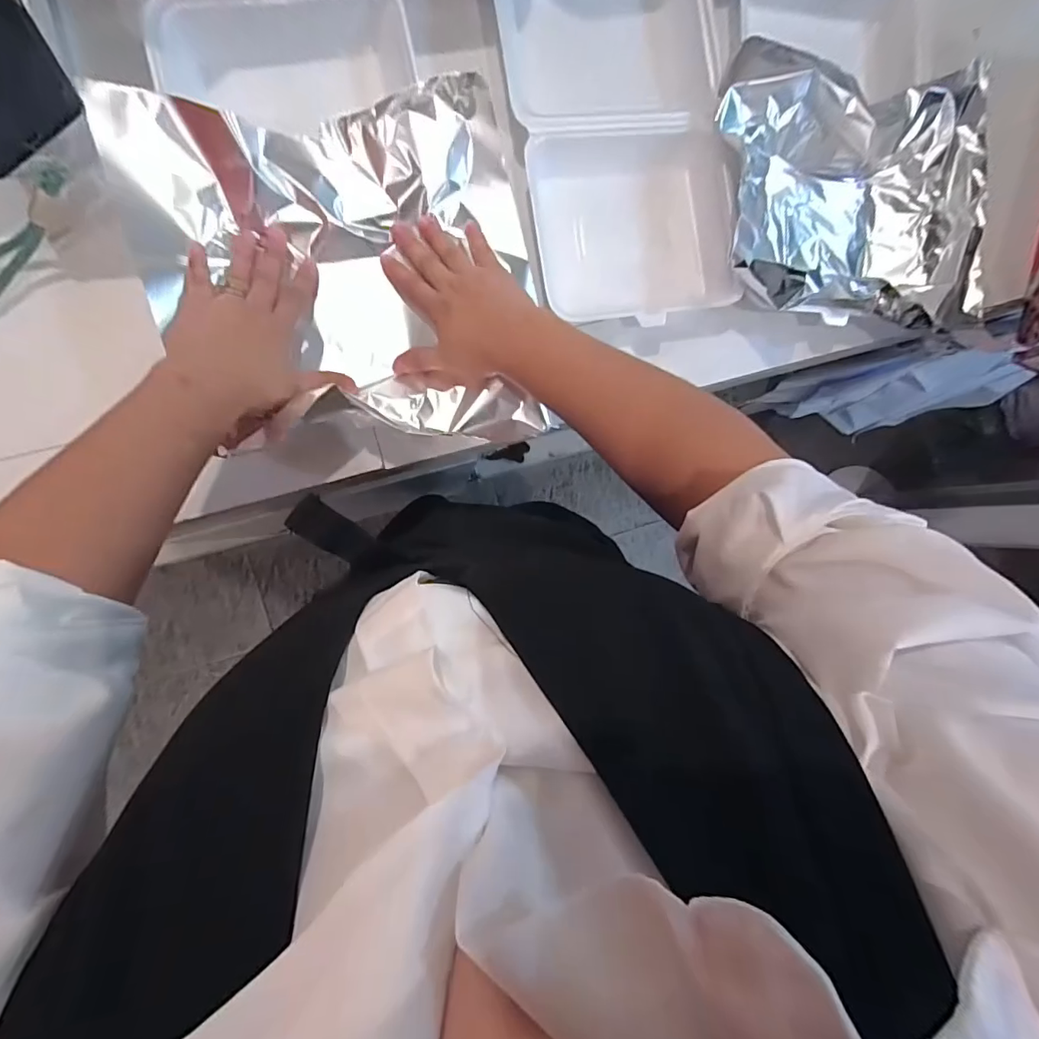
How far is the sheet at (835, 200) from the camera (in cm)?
46.4
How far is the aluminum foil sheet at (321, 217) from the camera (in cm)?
38.7
